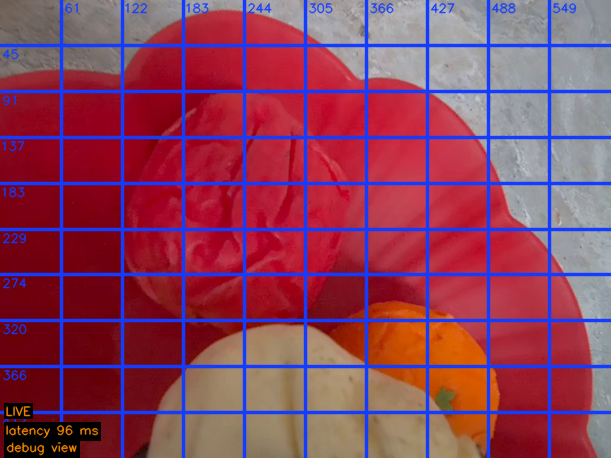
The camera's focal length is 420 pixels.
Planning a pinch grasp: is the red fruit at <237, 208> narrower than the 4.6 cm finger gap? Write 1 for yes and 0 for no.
0
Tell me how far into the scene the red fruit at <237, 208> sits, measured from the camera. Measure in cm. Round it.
12 cm
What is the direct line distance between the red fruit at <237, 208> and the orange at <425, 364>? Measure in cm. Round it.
7 cm
